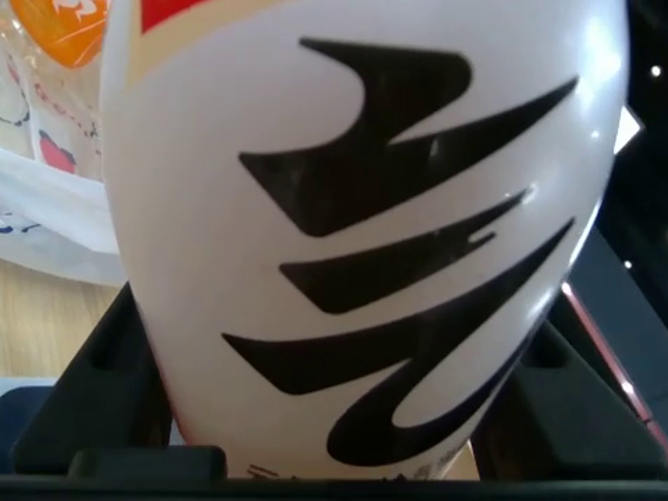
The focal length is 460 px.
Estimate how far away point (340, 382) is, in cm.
6.5
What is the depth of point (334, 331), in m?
0.060
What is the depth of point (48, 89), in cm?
32.1
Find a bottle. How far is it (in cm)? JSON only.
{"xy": [370, 238], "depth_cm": 5.4}
